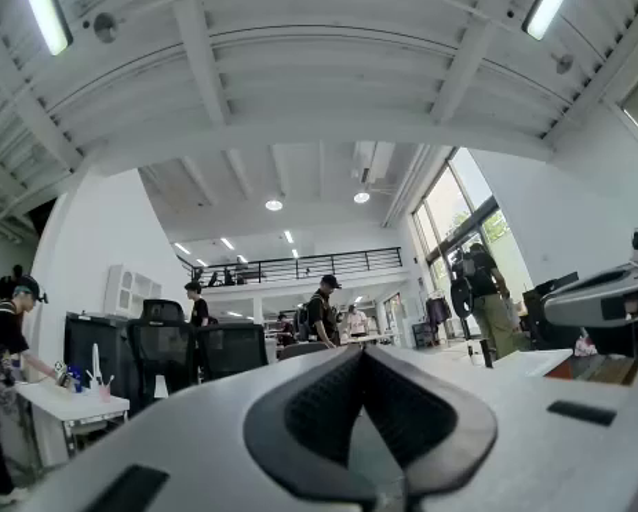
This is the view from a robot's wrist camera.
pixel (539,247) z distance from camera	2.02 m
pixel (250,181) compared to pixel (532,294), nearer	pixel (532,294)
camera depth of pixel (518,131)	1.56 m
